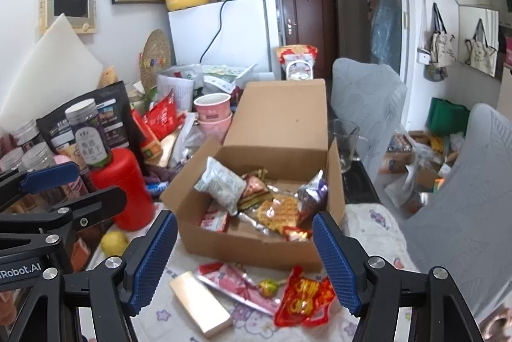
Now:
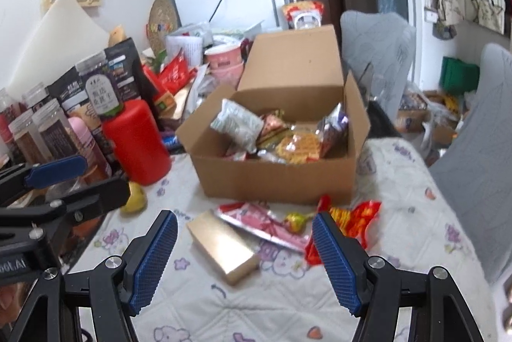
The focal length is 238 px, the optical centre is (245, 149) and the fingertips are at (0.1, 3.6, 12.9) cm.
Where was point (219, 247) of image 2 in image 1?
[198, 307]
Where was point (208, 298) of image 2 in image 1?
out of view
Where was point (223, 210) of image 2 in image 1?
[202, 272]
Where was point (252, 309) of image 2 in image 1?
out of view
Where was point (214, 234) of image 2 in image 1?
[193, 293]
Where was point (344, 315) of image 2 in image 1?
out of view
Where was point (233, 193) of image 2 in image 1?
[213, 253]
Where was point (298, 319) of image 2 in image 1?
out of view
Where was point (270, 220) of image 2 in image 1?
[245, 284]
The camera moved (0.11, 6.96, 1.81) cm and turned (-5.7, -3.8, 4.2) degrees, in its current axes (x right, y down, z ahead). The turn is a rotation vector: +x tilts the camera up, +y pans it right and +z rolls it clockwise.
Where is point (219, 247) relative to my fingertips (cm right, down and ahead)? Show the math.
In image 1: (198, 307)
Lens distortion: too large to triangulate
Estimated depth ≈ 26.3 cm
Right of the camera ≈ -3.0 cm
Down from the camera ≈ 11.5 cm
Offset = (right, down, depth) - fingertips = (-3.0, 11.5, 26.3) - (0.1, 3.6, 12.9) = (-3.1, 7.9, 13.4) cm
Between the fingers? no
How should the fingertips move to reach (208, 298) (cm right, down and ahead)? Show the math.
In image 1: out of view, so can't triangulate
Estimated depth ≈ 24.1 cm
Right of the camera ≈ -4.3 cm
Down from the camera ≈ 17.6 cm
Offset = (right, down, depth) - fingertips = (-4.3, 17.6, 24.1) - (0.1, 3.6, 12.9) = (-4.4, 14.0, 11.2) cm
Between the fingers? no
